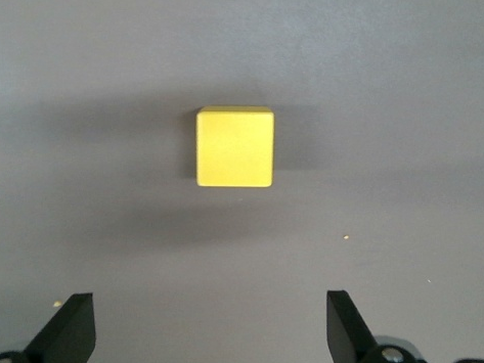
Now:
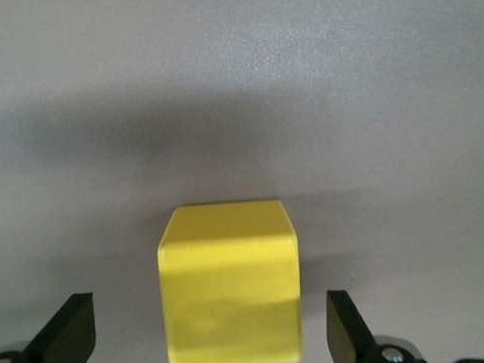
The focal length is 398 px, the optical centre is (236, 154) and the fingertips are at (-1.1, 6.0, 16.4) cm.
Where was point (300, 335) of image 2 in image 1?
[271, 170]
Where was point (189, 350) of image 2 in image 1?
[210, 173]
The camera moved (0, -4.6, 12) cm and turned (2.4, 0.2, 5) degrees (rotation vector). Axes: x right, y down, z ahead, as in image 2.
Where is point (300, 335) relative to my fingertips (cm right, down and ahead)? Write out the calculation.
Match in image 1: (271, 170)
Lens distortion: small
Without the rotation = (271, 170) rotated by (-2.4, -0.2, -5) degrees = (272, 184)
Parallax in y = 184 - 335 = -151 px
Pixels from centre = 184 - 154 = 30 px
Depth = (focal length × move down - pixels from centre × move ahead) / parallax = (398 × (-4.6) - 30 × 12) / (-151) = (-1830.8 - 360) / (-151) = -2190.8 / (-151) = 14.5 cm
Right of the camera = (x - centre x) × depth / focal length = (300 - 236) × 14.5 / 398 = 2.3 cm
Down from the camera = (y - centre y) × depth / focal length = (335 - 154) × 14.5 / 398 = 6.6 cm
Offset = (right, down, depth) - fingertips = (2.3, 6.6, 14.5) - (-1.1, 6.0, 16.4) = (3.4, 0.6, -1.9) cm
Would the fingertips close on that exact spot? maybe
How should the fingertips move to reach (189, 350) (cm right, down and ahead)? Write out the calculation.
Match in image 1: (210, 173)
Lens distortion: small
Without the rotation = (210, 173) rotated by (-2.4, -0.2, -5) degrees = (211, 192)
Parallax in y = 192 - 350 = -158 px
Pixels from centre = 192 - 154 = 38 px
Depth = (focal length × move down - pixels from centre × move ahead) / parallax = (398 × (-4.6) - 38 × 12) / (-158) = (-1830.8 - 456) / (-158) = -2286.8 / (-158) = 14.5 cm
Right of the camera = (x - centre x) × depth / focal length = (189 - 236) × 14.5 / 398 = -1.7 cm
Down from the camera = (y - centre y) × depth / focal length = (350 - 154) × 14.5 / 398 = 7.1 cm
Offset = (right, down, depth) - fingertips = (-1.7, 7.1, 14.5) - (-1.1, 6.0, 16.4) = (-0.6, 1.1, -1.9) cm
Would the fingertips close on that exact spot? yes
